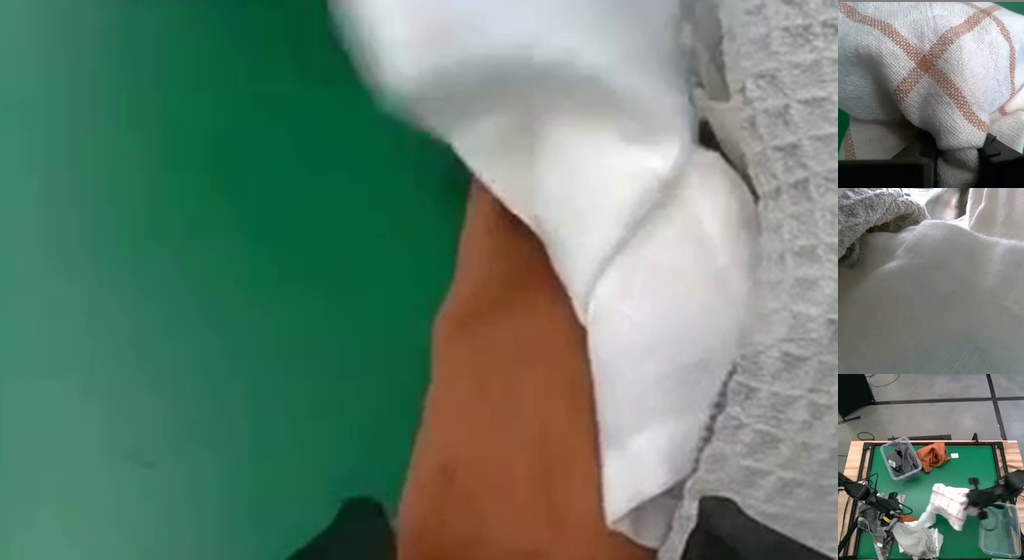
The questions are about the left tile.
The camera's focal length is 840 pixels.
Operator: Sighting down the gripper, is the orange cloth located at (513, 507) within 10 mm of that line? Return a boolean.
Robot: False
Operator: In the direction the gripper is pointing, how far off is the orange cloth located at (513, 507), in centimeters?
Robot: 6.5 cm
